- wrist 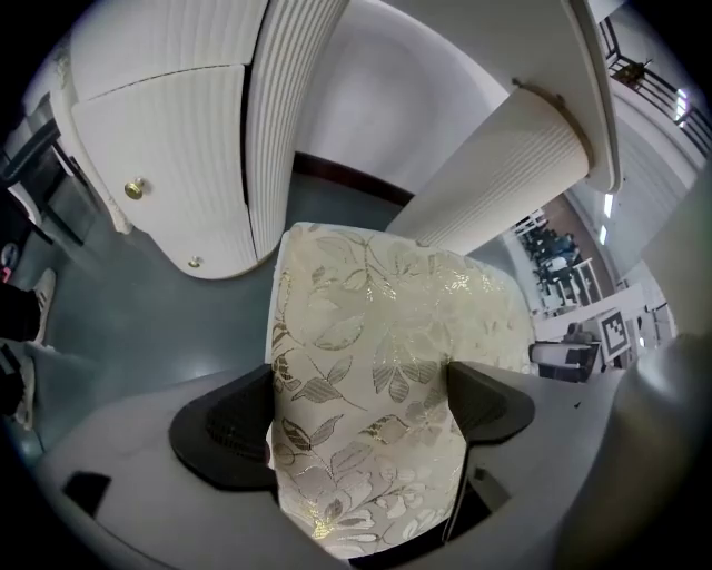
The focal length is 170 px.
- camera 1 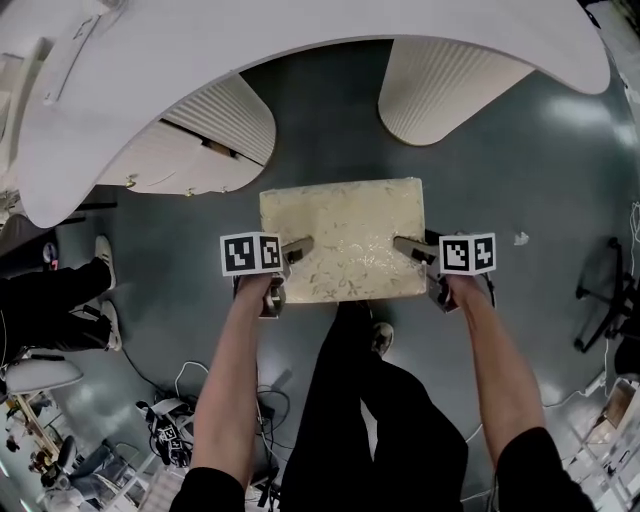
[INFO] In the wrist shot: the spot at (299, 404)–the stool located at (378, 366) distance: 4.1 cm
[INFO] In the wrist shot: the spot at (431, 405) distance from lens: 7.9 cm
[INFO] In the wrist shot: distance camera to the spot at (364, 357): 7.8 cm
